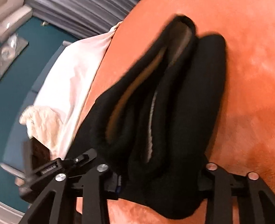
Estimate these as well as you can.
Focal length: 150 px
distance from point [252, 138] to point [231, 61]? Report lengths in cm. Round it.
Answer:
9
how far away is point [252, 138] from the camera in this shot
Report lengths in cm. Round it.
Answer:
9
So how far away from us is point [261, 66] in this picture? Report lengths in cm. Round it.
Answer:
10
How far is point [274, 160] from me, looking through this camera? Report lengths in cm. Round it.
Answer:
7
What's the 3D distance point [274, 160] to point [261, 66]? Report lengths in cm. Round it.
Answer:
9
Point [228, 95] — depth? Report lengths in cm. Round it.
Answer:
12
From the camera's point of view, is point [84, 7] or point [231, 61] farther away?
Answer:
point [84, 7]
